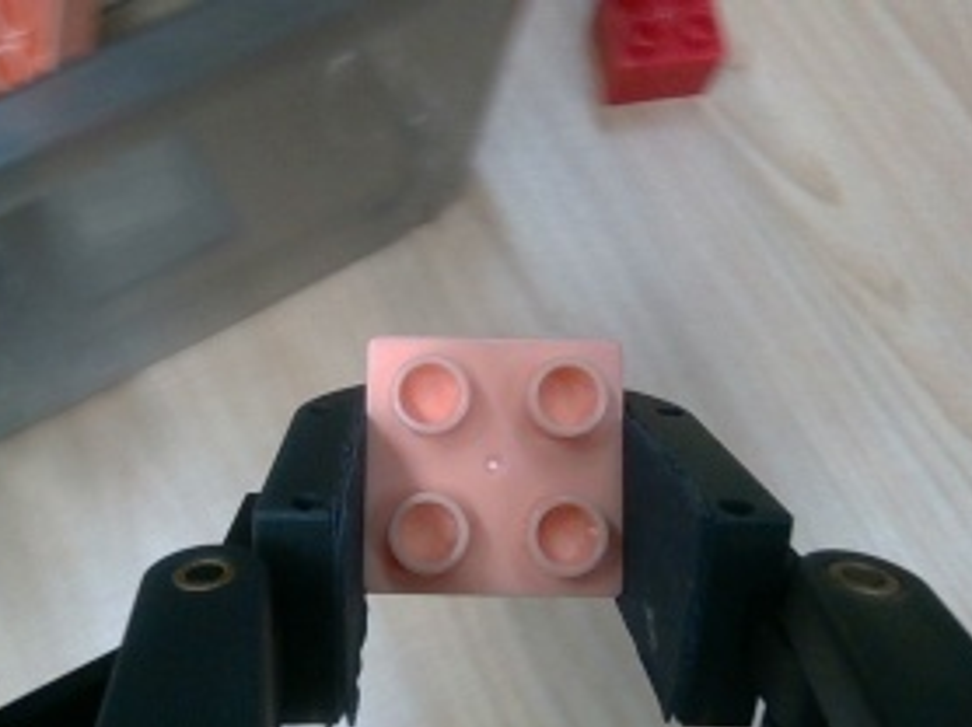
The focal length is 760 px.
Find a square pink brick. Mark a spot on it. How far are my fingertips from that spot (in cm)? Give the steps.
Where the fingertips would meet: at (471, 462), depth ≈ 11.2 cm
Square pink brick: at (491, 410), depth ≈ 10.4 cm
Ahead = object depth − fingertip depth = 10.4 − 11.2 = -0.8 cm
Right of the fingertips ≈ 0.2 cm
Down from the fingertips ≈ -0.8 cm
Total distance = √(ahead² + right² + down²) = √((-0.8)² + 0.2² + (-0.8)²) = 1.1 cm
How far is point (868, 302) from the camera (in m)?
0.221
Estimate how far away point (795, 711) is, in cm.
7.0
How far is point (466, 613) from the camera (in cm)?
20.7
